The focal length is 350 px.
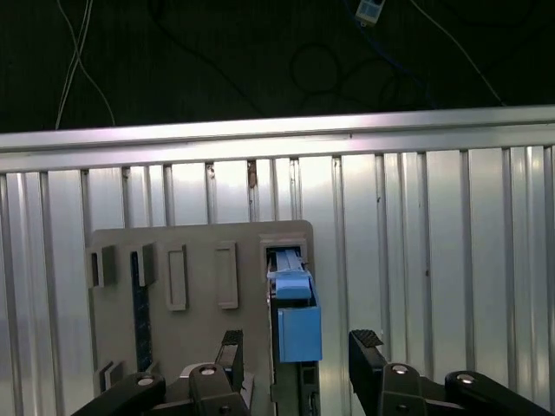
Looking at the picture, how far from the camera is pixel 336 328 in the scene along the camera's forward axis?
0.328m

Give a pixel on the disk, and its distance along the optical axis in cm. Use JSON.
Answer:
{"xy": [296, 320], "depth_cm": 16.6}

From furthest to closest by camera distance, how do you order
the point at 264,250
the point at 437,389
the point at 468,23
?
1. the point at 468,23
2. the point at 264,250
3. the point at 437,389

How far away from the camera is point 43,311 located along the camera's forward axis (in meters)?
0.330

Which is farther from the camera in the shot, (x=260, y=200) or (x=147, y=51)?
(x=147, y=51)

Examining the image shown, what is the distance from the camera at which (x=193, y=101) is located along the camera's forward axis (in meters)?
1.162

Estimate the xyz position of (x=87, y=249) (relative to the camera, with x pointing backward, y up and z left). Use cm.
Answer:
(-29.7, -3.3, 16.4)

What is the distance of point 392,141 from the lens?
0.322 metres

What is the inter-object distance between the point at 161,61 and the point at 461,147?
1109 millimetres

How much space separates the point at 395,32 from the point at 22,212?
1.197 meters

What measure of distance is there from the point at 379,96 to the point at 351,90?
3.74 inches

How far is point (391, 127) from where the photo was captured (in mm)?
320

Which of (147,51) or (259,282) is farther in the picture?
(147,51)

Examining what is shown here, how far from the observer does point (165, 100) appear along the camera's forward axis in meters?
1.165

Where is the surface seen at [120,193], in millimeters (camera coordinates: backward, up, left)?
(-326, 17, 148)

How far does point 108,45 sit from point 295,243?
121.6 centimetres

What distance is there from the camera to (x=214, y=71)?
3.798 ft

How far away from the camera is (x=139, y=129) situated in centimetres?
32.5
